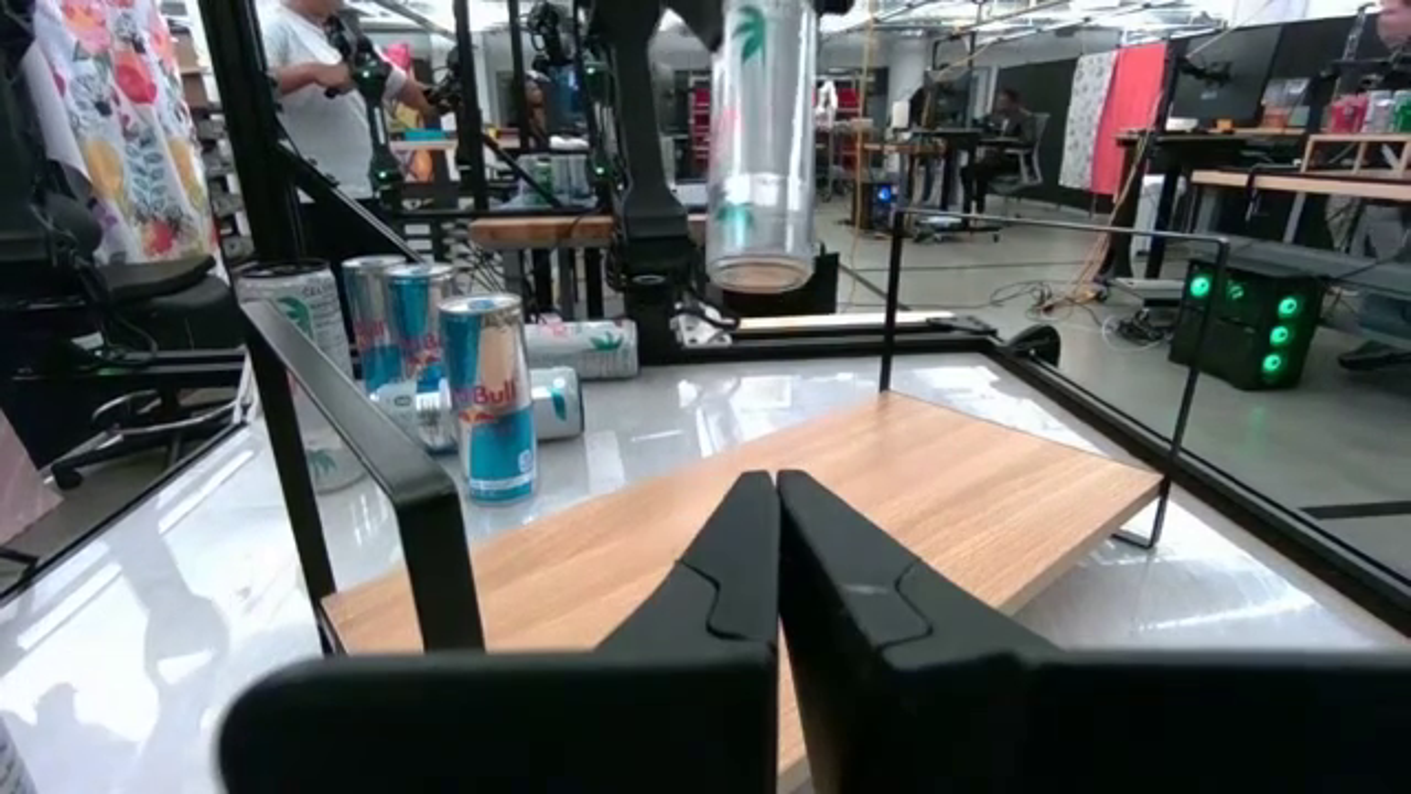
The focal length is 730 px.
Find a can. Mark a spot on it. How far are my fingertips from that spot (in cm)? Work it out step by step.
Where the fingertips would meet: pixel (773, 524), depth ≈ 10.9 cm
Can: pixel (481, 320), depth ≈ 45.4 cm
Forward = object depth - fingertip depth = 45.4 - 10.9 = 34.5 cm
Right of the fingertips ≈ -14.9 cm
Down from the fingertips ≈ -6.9 cm
Total distance = √(forward² + right² + down²) = √(34.5² + (-14.9)² + (-6.9)²) = 38.2 cm
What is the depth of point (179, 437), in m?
0.63
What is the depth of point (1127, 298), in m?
4.12
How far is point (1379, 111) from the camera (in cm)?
267.0
